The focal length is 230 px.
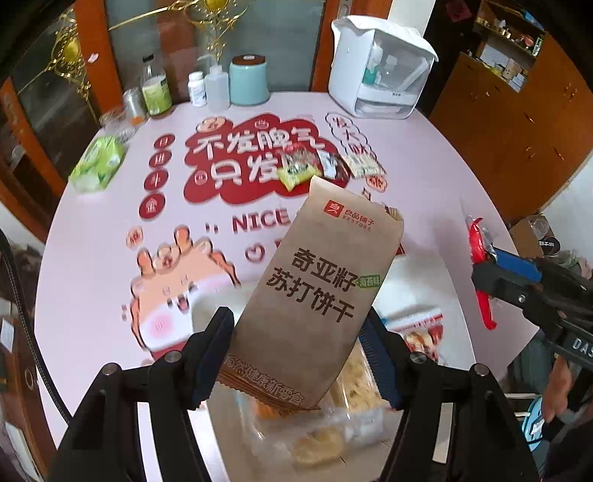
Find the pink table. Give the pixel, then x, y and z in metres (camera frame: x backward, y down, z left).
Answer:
(101, 230), at (-0.324, -0.025, 0.365)

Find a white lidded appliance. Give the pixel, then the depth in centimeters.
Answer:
(381, 67), 45.9 centimeters

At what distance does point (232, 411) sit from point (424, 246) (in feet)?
1.329

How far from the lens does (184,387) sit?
6.1cm

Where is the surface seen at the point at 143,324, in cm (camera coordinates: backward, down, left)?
(-26.4, 11.6, 21.7)

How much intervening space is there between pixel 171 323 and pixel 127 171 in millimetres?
359

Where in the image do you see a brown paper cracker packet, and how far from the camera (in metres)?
(321, 268), 0.112 metres

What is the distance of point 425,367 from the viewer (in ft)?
0.229

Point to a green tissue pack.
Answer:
(99,162)

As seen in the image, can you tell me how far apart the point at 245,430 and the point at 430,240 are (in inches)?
17.21

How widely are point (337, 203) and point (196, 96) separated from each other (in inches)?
24.01

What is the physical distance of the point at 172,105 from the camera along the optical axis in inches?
21.57

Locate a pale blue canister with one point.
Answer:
[249, 80]

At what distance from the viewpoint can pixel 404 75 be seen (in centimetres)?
47.2

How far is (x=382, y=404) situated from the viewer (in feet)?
0.741

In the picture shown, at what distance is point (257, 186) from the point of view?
15.98 inches

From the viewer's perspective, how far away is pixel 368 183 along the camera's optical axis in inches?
17.52

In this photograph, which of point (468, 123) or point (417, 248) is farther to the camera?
point (468, 123)

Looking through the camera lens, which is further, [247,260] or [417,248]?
[417,248]

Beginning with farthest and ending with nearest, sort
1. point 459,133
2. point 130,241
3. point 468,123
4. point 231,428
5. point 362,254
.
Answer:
point 459,133
point 468,123
point 130,241
point 231,428
point 362,254

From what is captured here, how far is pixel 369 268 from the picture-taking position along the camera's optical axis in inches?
4.39

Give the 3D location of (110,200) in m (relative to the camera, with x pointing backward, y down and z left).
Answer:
(-0.357, -0.088, 0.377)
